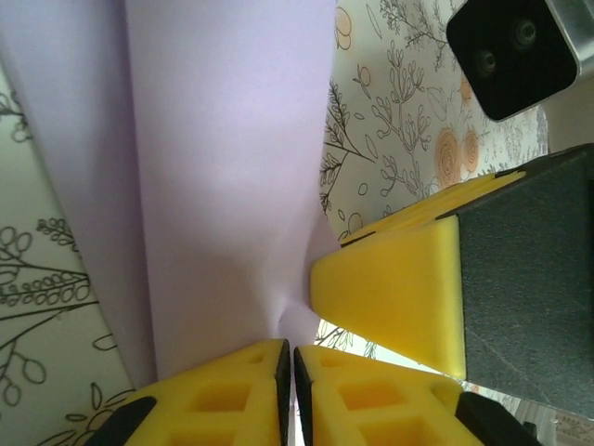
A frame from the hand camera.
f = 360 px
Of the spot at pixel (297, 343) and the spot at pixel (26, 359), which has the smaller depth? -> the spot at pixel (26, 359)
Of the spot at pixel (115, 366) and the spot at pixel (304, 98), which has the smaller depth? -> the spot at pixel (115, 366)
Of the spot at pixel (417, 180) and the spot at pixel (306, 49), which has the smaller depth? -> the spot at pixel (306, 49)
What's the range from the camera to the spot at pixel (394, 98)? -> about 0.151 m
